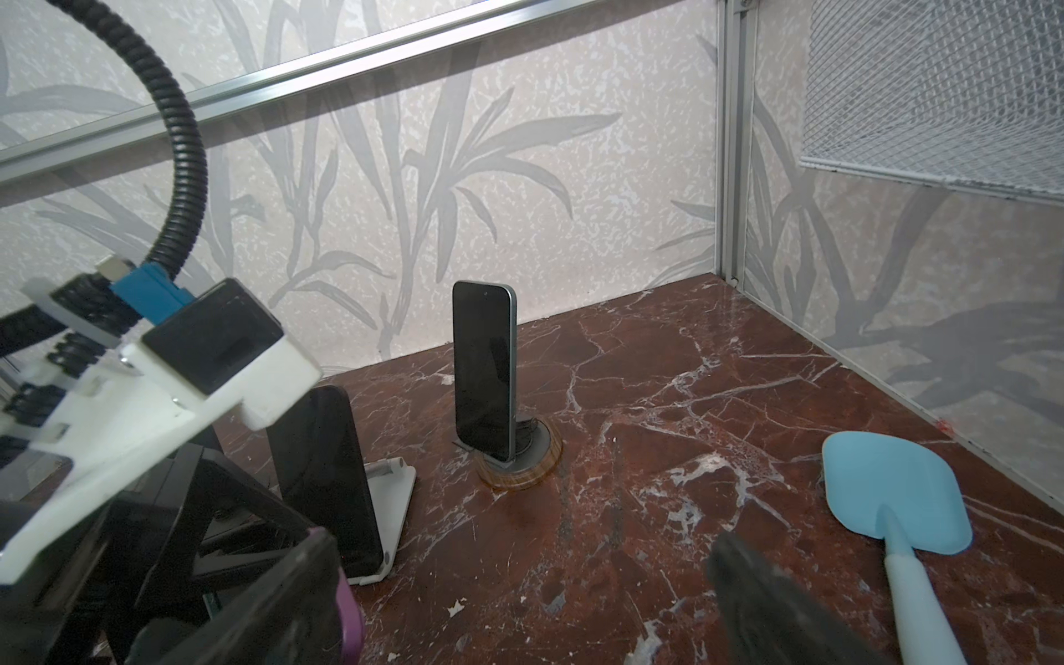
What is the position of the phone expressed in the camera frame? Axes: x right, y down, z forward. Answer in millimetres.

(-30, -25, 315)

